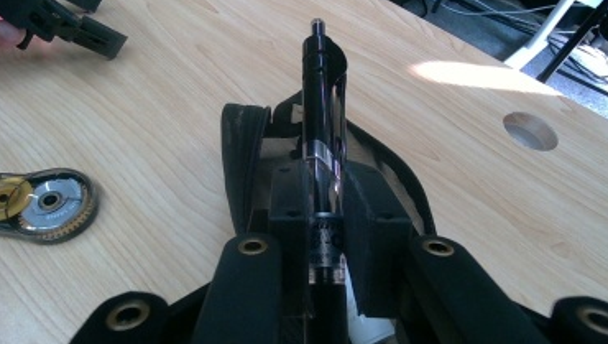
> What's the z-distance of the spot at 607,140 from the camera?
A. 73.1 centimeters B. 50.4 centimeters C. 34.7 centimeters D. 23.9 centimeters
C.
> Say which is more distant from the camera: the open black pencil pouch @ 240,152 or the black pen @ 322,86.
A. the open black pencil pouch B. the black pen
A.
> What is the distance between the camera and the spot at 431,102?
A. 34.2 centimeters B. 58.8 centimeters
A.
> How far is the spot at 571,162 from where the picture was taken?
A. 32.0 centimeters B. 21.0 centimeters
A.
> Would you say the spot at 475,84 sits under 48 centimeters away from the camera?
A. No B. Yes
B.
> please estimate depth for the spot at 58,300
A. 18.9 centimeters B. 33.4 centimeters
A.
